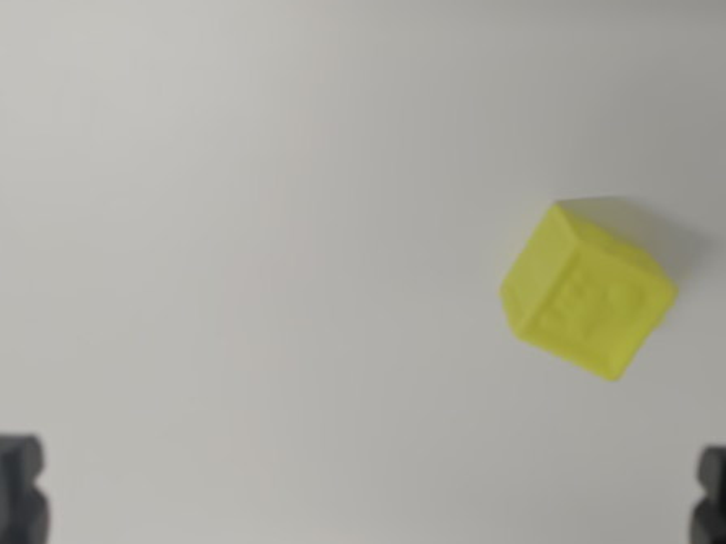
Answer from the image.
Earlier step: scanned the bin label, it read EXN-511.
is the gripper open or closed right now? Open, jaws wide apart
Estimate depth: point 48,386. The picture puts point 48,386 at a depth of 46.0 centimetres.
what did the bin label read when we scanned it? The bin label read EXN-511.
By what amount is point 90,443 deeper than the counter at 201,142? Point 90,443 is farther from the camera than the counter at 201,142 by 6.4 centimetres.
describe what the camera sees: A yellow block with raised markings sits on a plain pale surface, with dark gripper fingertips at the lower left and right edges.
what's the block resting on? A plain, pale flat surface
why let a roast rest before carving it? Resting lets the juices settle back into the meat so fewer run out when you cut it.
How far into the scene is point 425,314, counting from the camera? From the viewpoint of this photo, point 425,314 is 43.8 centimetres away.
What is the distance between the camera and point 386,208? The distance between the lens and point 386,208 is 41.8 centimetres.
